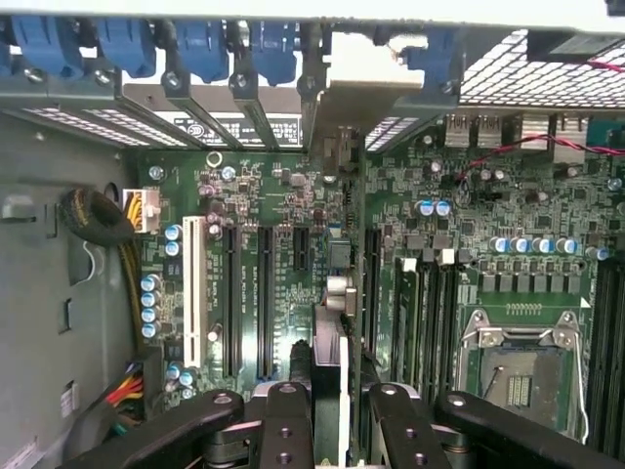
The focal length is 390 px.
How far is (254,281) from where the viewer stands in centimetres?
22.8

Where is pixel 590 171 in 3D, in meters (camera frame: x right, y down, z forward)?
(0.166, -0.040, 0.226)

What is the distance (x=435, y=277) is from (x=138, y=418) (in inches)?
7.26

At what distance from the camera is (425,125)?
0.474 feet

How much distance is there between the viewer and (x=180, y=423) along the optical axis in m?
0.088

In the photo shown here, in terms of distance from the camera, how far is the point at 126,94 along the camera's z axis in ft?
0.390

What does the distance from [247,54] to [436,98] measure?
0.057 metres

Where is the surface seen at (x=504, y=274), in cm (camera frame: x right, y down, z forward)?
(11.5, 2.1, 22.8)

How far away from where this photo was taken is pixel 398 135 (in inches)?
6.46

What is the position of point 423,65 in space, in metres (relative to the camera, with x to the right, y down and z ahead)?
(0.030, -0.047, 0.104)

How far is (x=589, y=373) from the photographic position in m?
0.235

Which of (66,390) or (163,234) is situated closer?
(66,390)

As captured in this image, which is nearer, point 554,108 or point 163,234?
point 554,108

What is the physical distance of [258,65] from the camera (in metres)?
0.105

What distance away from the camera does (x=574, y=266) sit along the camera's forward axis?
230 millimetres

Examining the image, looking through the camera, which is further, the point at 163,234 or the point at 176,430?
the point at 163,234

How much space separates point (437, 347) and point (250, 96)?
0.610 ft

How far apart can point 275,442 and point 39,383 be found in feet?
0.417

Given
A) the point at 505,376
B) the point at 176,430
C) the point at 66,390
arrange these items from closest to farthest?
the point at 176,430 → the point at 66,390 → the point at 505,376

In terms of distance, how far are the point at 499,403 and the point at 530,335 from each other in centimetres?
4.6

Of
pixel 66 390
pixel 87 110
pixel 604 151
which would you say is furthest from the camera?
pixel 604 151

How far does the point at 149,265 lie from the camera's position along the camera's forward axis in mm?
226

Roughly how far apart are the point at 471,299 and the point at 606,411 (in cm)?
11.3
